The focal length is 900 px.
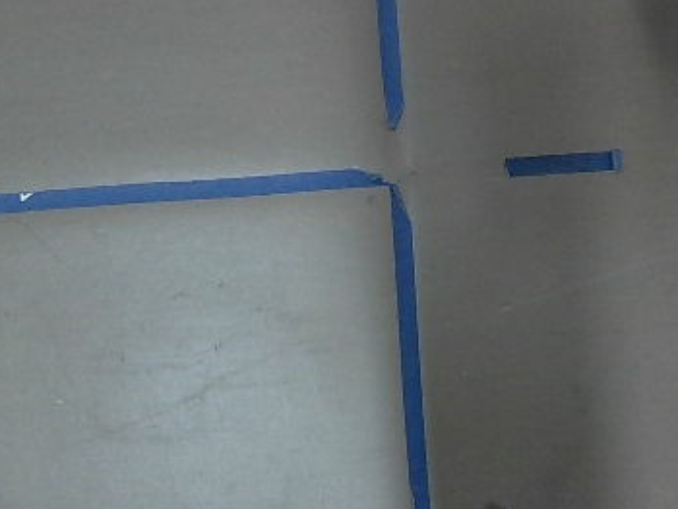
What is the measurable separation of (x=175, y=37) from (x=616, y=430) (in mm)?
311

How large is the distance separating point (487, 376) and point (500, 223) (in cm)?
8.2

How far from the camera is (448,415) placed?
479 mm

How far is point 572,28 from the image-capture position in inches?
17.83

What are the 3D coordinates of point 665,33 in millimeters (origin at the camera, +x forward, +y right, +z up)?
(451, 169, 115)

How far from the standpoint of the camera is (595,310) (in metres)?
0.47

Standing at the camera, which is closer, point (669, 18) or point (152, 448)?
point (669, 18)

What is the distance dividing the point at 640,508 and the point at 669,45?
24.7 cm

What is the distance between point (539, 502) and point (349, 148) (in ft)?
0.71

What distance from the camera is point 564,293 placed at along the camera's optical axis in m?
0.47

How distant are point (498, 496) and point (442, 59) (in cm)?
23.5

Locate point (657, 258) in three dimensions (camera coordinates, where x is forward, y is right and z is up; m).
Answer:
(0.464, 0.168, -0.002)

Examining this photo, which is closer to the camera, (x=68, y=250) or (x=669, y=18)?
(x=669, y=18)

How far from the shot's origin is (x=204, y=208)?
0.47 meters

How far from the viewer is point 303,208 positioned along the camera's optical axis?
47.1cm

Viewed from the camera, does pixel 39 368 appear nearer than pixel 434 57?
No

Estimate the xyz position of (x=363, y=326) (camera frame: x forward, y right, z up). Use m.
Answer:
(0.477, 0.013, -0.038)

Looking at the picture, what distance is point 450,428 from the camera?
1.575 ft

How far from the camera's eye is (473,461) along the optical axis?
481 millimetres

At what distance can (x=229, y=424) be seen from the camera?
48.7 centimetres

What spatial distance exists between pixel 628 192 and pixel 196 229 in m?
0.23
